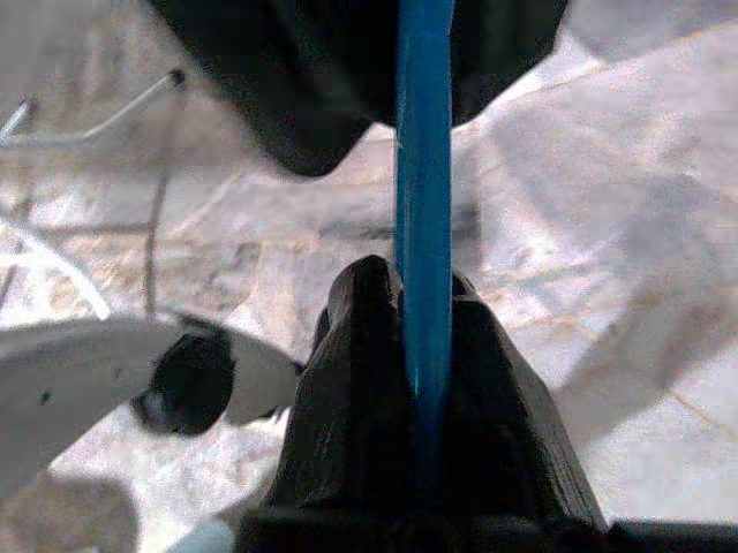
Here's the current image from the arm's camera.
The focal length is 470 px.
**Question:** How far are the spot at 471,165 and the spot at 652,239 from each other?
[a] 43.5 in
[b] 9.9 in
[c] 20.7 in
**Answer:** [b]

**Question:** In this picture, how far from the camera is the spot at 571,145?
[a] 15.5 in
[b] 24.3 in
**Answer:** [b]

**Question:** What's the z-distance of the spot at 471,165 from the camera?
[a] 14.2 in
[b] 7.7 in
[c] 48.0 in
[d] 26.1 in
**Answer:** [d]

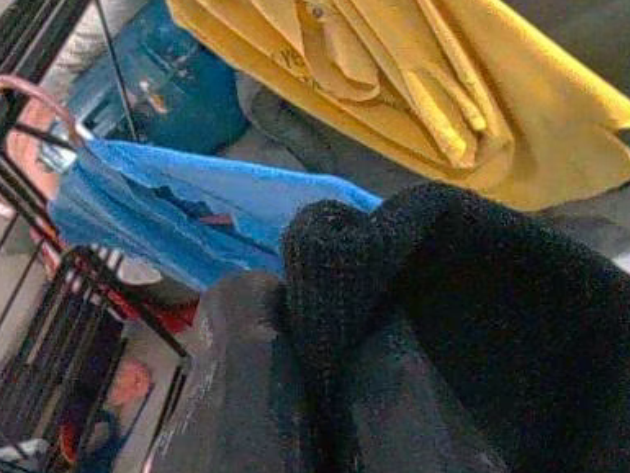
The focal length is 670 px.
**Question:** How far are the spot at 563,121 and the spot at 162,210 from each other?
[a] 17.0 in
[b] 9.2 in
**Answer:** [a]

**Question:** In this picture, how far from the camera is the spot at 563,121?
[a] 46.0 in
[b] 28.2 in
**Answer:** [b]

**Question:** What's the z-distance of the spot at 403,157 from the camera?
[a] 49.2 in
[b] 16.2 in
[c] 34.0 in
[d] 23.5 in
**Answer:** [c]

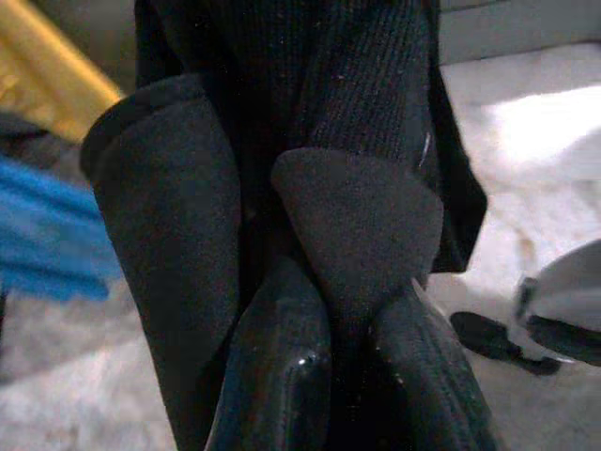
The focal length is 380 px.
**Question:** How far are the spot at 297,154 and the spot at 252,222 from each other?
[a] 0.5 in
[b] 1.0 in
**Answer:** [b]

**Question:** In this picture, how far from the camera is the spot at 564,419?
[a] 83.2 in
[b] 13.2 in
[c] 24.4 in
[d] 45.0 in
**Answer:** [c]

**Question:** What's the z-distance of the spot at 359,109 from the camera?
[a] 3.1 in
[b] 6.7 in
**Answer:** [a]

